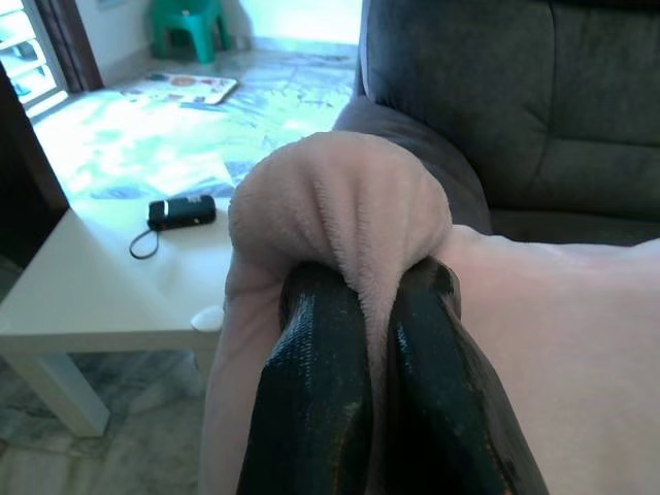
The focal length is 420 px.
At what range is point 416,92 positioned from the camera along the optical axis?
2.218 feet

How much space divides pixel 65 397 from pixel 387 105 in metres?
0.78

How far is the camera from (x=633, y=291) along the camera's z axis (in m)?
0.11

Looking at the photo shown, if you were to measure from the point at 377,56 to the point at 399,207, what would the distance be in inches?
26.97

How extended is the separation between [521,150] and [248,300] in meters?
0.68

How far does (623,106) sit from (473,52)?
0.25 metres

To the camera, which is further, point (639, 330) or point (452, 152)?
point (452, 152)

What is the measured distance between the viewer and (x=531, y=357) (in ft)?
0.31

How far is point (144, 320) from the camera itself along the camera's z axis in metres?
0.61

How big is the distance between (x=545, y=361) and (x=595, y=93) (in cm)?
70.7

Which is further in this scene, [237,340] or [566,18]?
[566,18]

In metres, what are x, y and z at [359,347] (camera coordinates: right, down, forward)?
(0.004, 0.015, 0.062)

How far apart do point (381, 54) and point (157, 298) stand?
0.53 meters

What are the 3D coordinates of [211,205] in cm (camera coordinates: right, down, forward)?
(-23.3, -7.5, 80.9)

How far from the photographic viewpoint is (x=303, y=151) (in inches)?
3.39

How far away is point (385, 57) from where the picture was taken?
2.235ft

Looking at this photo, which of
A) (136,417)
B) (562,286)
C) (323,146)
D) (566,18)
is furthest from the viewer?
(136,417)

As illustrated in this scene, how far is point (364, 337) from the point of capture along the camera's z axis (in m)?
0.06

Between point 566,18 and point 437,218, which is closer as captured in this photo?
point 437,218

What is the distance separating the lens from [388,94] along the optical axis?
0.70 meters

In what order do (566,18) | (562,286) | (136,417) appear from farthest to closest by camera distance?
(136,417)
(566,18)
(562,286)

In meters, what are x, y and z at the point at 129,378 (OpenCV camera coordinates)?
(-0.457, 0.305, 0.935)

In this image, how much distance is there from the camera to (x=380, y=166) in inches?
3.31
